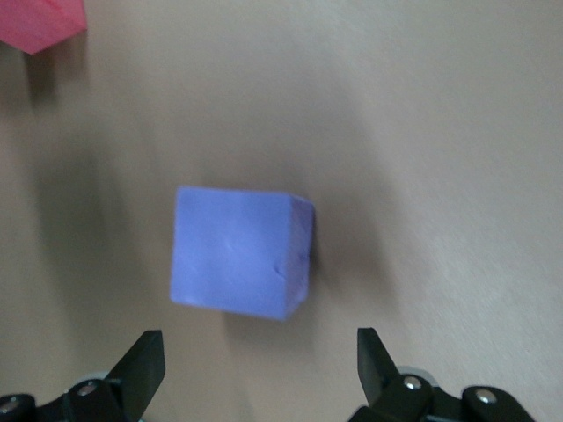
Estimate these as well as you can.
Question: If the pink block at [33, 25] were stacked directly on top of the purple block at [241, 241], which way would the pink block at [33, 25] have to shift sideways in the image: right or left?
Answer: right

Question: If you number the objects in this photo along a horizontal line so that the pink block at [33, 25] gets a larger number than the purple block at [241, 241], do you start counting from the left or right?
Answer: right

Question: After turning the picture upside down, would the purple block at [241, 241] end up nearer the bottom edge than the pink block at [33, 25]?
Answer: no

